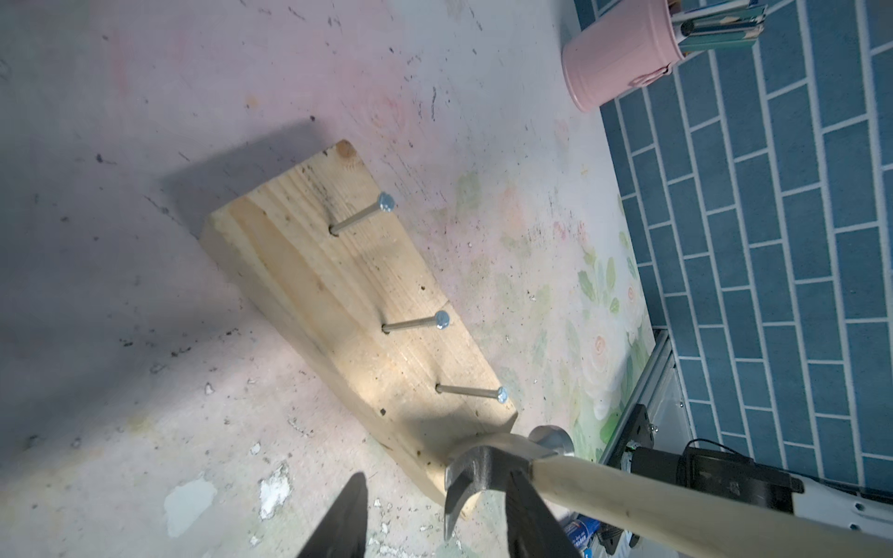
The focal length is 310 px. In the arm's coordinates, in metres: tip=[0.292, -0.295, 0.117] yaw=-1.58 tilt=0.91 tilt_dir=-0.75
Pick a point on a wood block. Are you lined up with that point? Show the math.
Wood block: pixel (338, 299)
Spot straight below the gripper: (312, 420)
Gap right in the image ≈ -0.006 m (measured parallel to the ground, though from here the point appears right of the landing spot)
Gap up in the image ≈ 0.058 m
Image right, in the arm's axes = (cos(yaw), sin(yaw)) = (cos(-1.58), sin(-1.58)) = (-0.009, -1.000)
Image up, in the arm's axes = (-sin(yaw), cos(yaw)) = (1.000, -0.009)
Move = gap right × image right + gap up × image up = -0.006 × (-0.009, -1.000) + 0.058 × (1.000, -0.009) = (0.058, 0.005) m
Target = tip + move = (0.292, -0.295) + (0.058, 0.005) = (0.350, -0.290) m
Distance to move = √(0.058² + 0.005²) = 0.058 m
Lined up (within 0.02 m)? 0.058 ≥ 0.02, so no
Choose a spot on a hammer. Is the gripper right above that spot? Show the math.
Hammer: pixel (488, 461)
Spot straight below the gripper: (312, 420)
Gap right in the image ≈ 0.072 m
Gap up in the image ≈ -0.020 m
Image right, in the arm's axes = (cos(yaw), sin(yaw)) = (cos(-1.58), sin(-1.58)) = (-0.009, -1.000)
Image up, in the arm's axes = (-sin(yaw), cos(yaw)) = (1.000, -0.009)
Move = gap right × image right + gap up × image up = 0.072 × (-0.009, -1.000) + (-0.020) × (1.000, -0.009) = (-0.021, -0.072) m
Target = tip + move = (0.292, -0.295) + (-0.021, -0.072) = (0.271, -0.367) m
Distance to move = √((-0.021)² + (-0.072)²) = 0.075 m
Lined up (within 0.02 m)? 0.075 ≥ 0.02, so no
